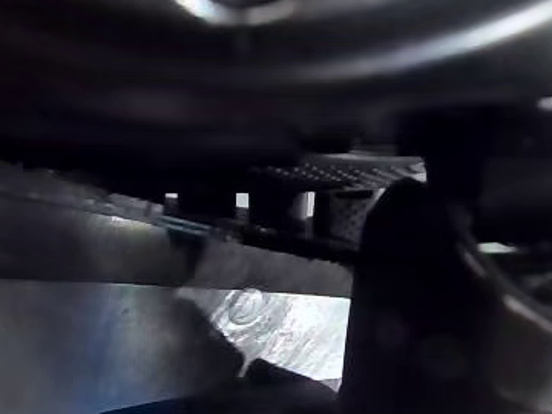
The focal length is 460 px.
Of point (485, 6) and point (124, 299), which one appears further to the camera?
point (124, 299)

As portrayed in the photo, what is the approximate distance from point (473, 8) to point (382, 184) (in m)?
0.04

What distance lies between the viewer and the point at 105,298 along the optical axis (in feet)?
0.23

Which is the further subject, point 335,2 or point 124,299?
point 124,299

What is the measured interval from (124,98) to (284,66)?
18 millimetres

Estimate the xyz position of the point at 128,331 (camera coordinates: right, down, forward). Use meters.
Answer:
(-0.025, 0.021, 0.073)

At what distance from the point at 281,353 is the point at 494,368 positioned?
45 millimetres

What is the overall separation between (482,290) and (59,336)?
6.1 centimetres

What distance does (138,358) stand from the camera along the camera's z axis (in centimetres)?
7.4

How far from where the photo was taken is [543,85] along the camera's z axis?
0.172 feet

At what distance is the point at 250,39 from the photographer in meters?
0.05

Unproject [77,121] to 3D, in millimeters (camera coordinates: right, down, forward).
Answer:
(-24, -10, 56)

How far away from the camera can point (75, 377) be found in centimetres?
7.0

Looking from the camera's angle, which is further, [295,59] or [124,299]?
[124,299]

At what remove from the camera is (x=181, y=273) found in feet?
0.25

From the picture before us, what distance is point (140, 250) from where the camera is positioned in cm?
7.1

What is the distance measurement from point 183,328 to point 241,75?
0.04 metres

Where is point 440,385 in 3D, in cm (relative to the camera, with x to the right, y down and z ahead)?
(2.1, 2.3, 5.8)

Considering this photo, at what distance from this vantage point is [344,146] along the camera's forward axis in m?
0.06

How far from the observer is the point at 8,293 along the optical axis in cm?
6.4
